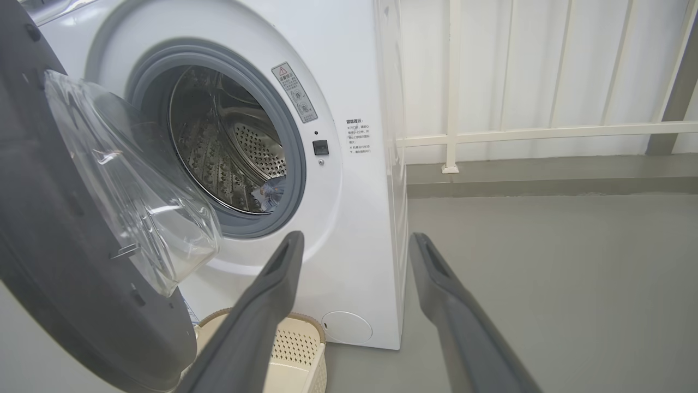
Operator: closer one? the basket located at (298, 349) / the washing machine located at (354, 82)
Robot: washing machine
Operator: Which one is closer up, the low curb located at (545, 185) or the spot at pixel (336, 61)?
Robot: spot at pixel (336, 61)
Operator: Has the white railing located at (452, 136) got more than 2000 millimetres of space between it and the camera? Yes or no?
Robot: No.
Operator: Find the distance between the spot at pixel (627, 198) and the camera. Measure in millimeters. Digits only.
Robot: 990
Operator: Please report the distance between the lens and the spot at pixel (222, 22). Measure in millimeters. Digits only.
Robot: 347
